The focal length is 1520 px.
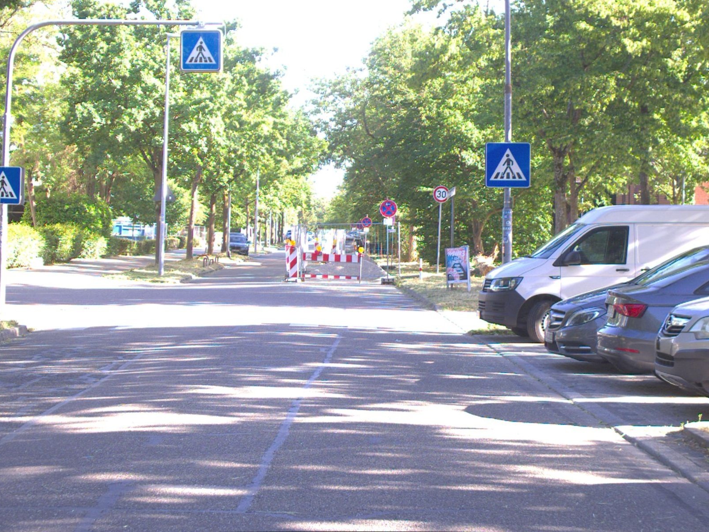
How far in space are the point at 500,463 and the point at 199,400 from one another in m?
3.90

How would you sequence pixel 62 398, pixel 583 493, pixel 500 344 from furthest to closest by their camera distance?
pixel 500 344
pixel 62 398
pixel 583 493

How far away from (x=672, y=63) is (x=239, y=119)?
29357 mm

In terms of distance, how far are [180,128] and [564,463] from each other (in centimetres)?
4522

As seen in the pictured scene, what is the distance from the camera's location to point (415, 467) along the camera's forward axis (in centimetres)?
1007

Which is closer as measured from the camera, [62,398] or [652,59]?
[62,398]

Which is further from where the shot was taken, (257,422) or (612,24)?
(612,24)

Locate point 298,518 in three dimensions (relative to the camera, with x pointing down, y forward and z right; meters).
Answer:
(1.36, 8.22, -0.30)

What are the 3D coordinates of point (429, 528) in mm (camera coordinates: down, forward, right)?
(1371, 8011, 396)

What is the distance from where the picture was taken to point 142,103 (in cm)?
6193

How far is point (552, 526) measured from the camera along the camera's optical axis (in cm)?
807

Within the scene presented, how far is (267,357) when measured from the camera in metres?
18.6

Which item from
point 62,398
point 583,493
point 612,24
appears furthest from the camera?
point 612,24

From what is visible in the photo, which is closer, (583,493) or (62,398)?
(583,493)

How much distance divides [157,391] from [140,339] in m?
7.97

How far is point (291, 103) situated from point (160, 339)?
171 ft

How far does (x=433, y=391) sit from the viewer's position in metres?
15.1

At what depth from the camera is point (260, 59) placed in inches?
2444

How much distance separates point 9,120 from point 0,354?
145 feet

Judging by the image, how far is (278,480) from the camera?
9388mm

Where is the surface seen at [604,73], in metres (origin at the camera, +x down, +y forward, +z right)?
(-4.40, 35.00, 5.77)

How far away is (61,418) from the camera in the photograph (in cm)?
1255

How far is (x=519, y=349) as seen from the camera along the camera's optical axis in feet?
70.4
